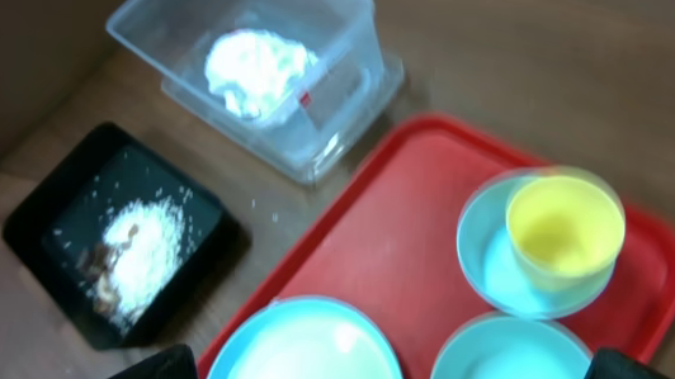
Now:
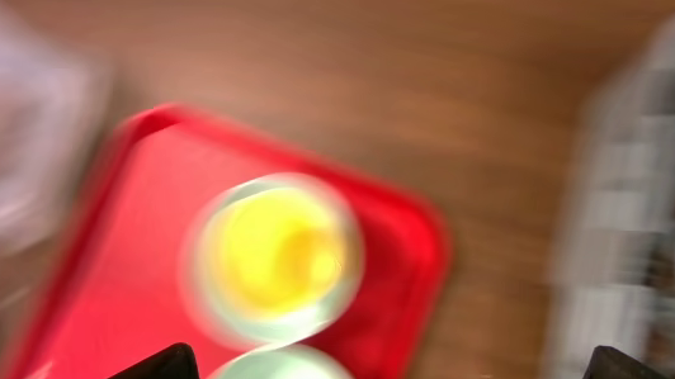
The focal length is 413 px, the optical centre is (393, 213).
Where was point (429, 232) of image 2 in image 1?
[670, 267]
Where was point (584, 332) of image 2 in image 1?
out of view
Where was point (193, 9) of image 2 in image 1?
[478, 50]
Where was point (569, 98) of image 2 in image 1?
out of view
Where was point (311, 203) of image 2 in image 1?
[602, 192]
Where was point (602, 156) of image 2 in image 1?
out of view
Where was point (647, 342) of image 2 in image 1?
out of view
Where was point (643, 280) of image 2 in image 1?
out of view
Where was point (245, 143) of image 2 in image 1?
[502, 154]
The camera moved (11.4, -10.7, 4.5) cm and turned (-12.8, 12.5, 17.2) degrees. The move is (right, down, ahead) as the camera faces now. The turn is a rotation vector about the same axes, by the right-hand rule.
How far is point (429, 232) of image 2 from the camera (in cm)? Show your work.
In image 1: (670, 267)
Lens distortion: small
With the camera's turn undone = (670, 267) rotated by (12.8, -12.5, -17.2) degrees = (548, 111)
Disparity in y = 111 - 232 = -121 px
Pixels from centre = 111 - 213 = -102 px
Depth = (focal length * move down - pixels from centre * move ahead) / disparity = (413 * (-10.7) - (-102) * 4.5) / (-121) = (-4419.1 - (-459)) / (-121) = -3960.1 / (-121) = 32.7 cm
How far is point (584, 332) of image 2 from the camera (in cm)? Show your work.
In image 1: out of view, so can't triangulate
Depth ≈ 26.1 cm
